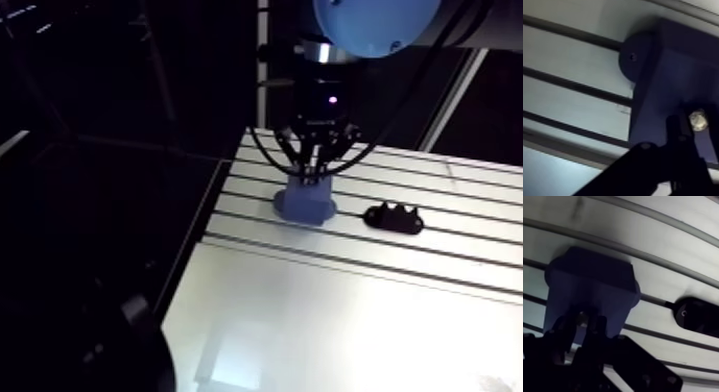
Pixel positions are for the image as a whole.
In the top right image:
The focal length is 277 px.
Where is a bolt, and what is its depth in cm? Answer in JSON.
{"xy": [698, 120], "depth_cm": 17.3}
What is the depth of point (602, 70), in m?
0.245
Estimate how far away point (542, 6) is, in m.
0.216
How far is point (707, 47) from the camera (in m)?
0.192
